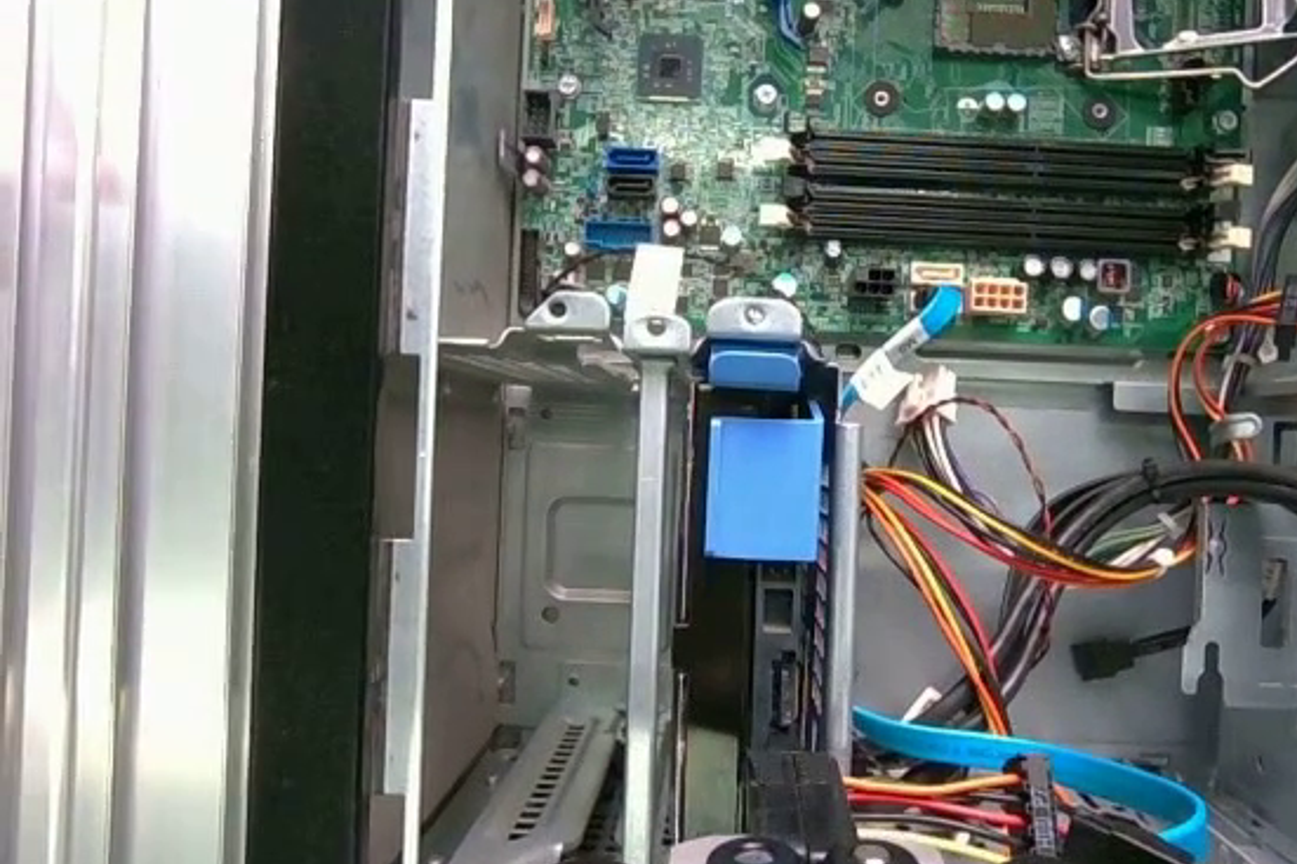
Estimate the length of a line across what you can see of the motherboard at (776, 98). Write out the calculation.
True size ≈ 24.3 cm
Edges: (524, 96), (1242, 103)
Size in pixels = √((1242 − 524)² + (103 − 96)²) = 718 px
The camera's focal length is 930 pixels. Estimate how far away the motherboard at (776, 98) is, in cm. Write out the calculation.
Depth = focal length × true size ÷ size in pixels = 930 × 24.3 ÷ 718 = 31.5 cm
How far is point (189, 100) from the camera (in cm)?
32.7
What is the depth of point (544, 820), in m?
0.226
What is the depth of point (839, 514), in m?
0.183
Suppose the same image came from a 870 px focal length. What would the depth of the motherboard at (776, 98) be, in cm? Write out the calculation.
Depth = focal length × true size ÷ size in pixels = 870 × 24.3 ÷ 718 = 29.4 cm
